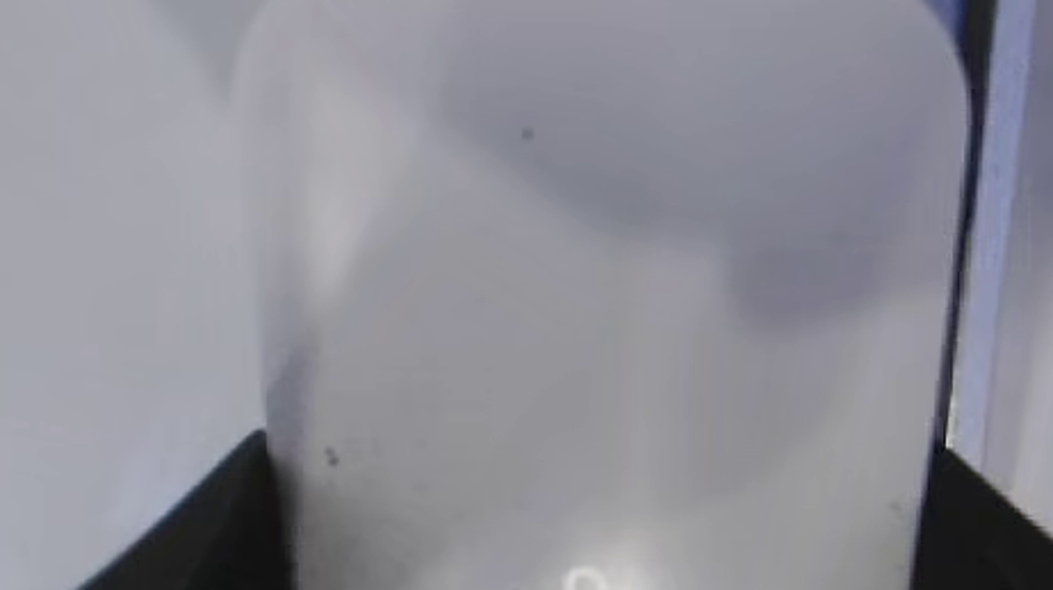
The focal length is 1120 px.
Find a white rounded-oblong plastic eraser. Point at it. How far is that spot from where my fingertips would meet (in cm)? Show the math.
Where the fingertips would meet: at (589, 500), depth ≈ 12.1 cm
White rounded-oblong plastic eraser: at (605, 354), depth ≈ 10.1 cm
Ahead = object depth − fingertip depth = 10.1 − 12.1 = -2.0 cm
Right of the fingertips ≈ 0.2 cm
Down from the fingertips ≈ -1.7 cm
Straight-line distance = √(ahead² + right² + down²) = √((-2.0)² + 0.2² + (-1.7)²) = 2.6 cm
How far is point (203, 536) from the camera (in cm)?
9.5
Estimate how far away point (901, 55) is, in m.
0.094
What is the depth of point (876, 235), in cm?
9.8
